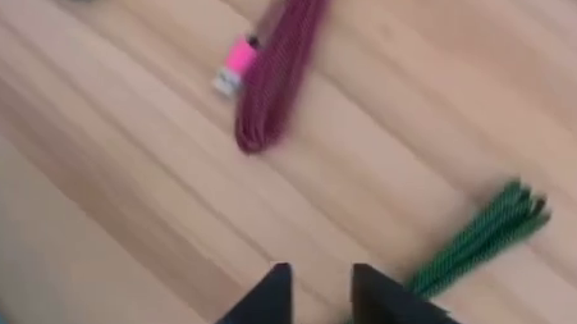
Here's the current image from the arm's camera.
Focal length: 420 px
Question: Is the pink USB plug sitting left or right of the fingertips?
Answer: Left

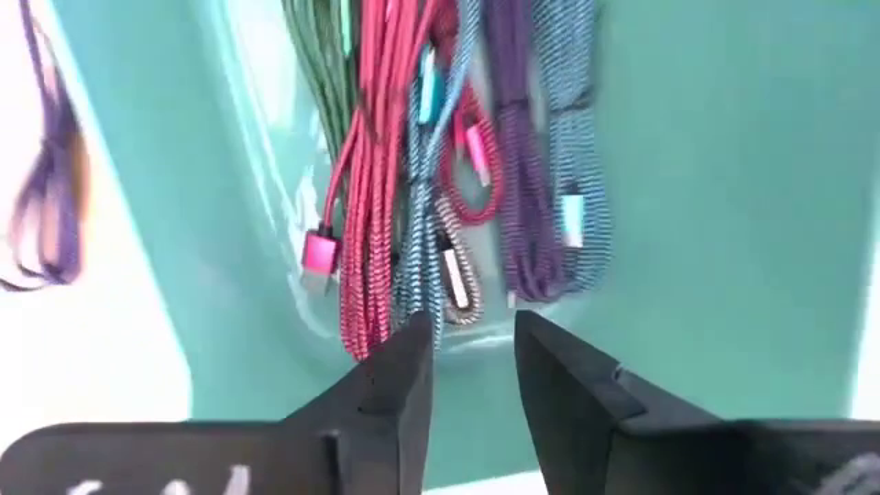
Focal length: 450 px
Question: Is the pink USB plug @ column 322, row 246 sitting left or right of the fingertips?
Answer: Left

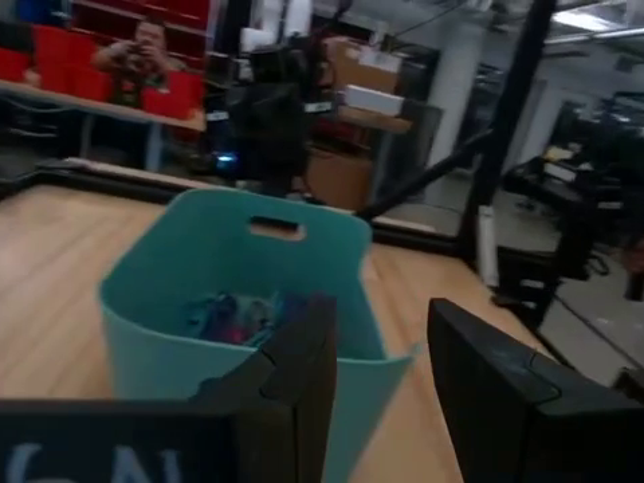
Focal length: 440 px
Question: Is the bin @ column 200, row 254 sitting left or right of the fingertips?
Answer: Left

